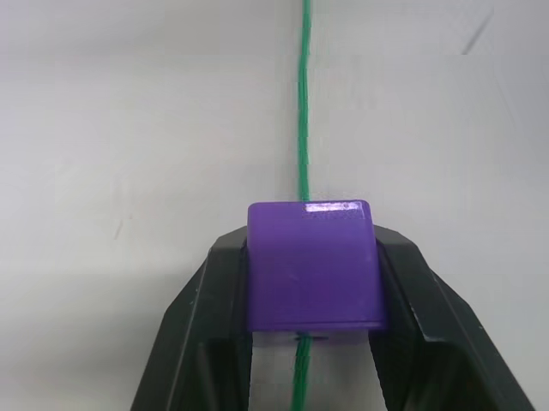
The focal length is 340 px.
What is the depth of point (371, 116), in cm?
12.1
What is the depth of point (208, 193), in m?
0.113
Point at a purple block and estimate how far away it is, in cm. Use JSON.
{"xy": [314, 263], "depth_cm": 7.2}
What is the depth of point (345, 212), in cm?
7.7
